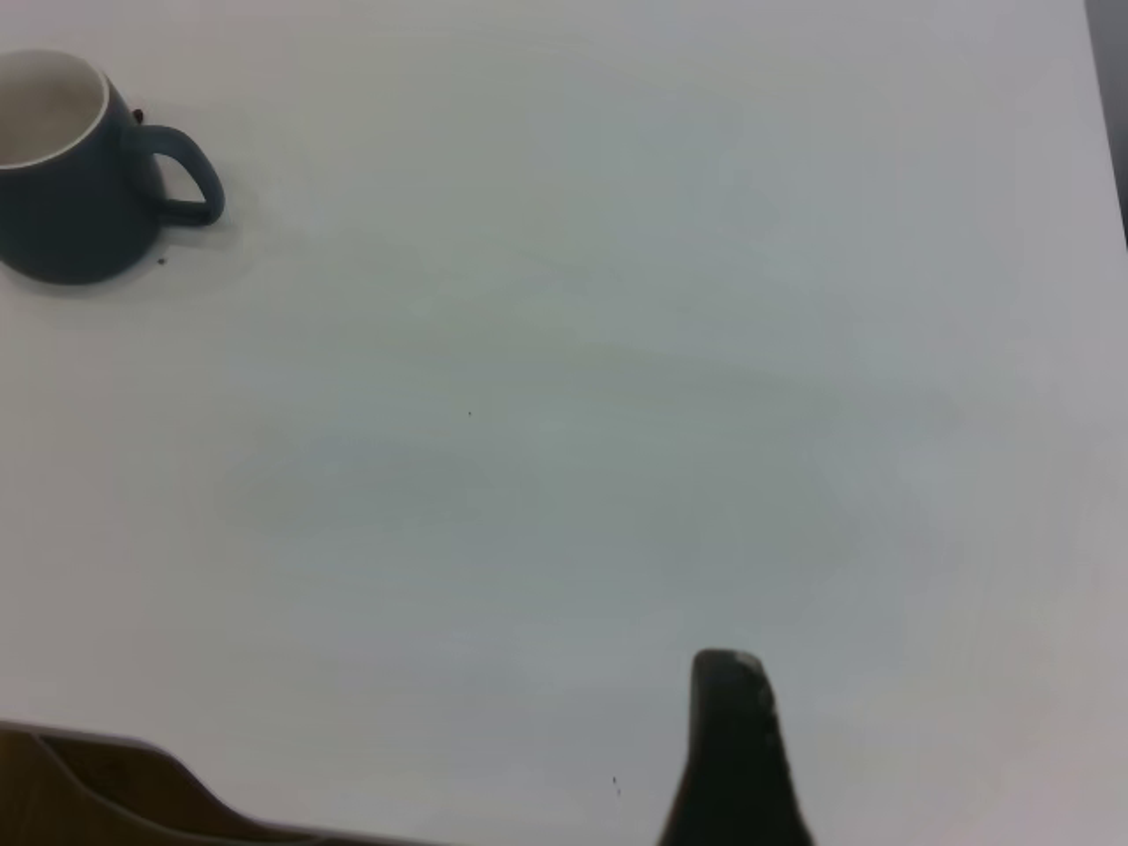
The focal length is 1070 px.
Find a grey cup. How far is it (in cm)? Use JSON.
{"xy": [73, 166], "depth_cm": 49.6}
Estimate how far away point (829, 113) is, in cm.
63.5
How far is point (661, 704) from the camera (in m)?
0.46
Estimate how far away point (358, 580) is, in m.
0.49
